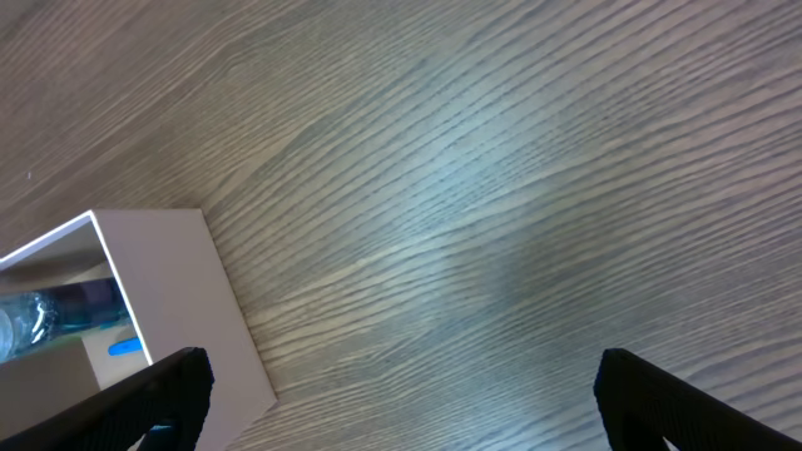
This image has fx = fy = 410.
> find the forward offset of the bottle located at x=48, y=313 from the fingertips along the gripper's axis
About 0.162 m
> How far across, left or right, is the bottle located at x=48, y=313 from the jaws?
0.251 m left
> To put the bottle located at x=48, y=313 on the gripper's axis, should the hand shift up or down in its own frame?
Down
